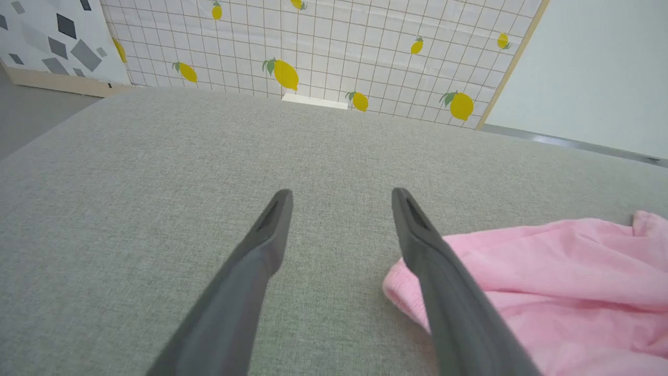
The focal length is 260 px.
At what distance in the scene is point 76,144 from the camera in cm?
24.2

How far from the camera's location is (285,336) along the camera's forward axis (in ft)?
0.45

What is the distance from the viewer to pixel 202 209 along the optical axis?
0.19 m

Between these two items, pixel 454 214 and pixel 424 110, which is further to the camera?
pixel 424 110

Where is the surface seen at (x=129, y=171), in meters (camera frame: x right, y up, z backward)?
(-0.176, 0.005, -0.216)

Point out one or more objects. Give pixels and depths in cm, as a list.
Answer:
- garment [548,271]: 15.6 cm
- lemon-patterned grid wall [313,46]: 75.1 cm

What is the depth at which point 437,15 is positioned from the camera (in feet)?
2.20

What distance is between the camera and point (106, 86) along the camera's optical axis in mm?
899

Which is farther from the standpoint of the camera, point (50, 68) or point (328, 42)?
point (50, 68)

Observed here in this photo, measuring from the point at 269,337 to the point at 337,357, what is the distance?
0.04m

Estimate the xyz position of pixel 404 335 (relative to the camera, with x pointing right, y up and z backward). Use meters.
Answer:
(0.041, -0.091, -0.144)

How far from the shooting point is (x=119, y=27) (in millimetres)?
760

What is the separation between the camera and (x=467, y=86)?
0.78 metres

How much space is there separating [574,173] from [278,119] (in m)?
0.37

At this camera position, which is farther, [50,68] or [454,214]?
[50,68]

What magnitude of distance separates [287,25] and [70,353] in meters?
0.80

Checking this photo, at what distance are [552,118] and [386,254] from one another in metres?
1.22

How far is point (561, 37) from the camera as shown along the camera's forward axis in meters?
0.82
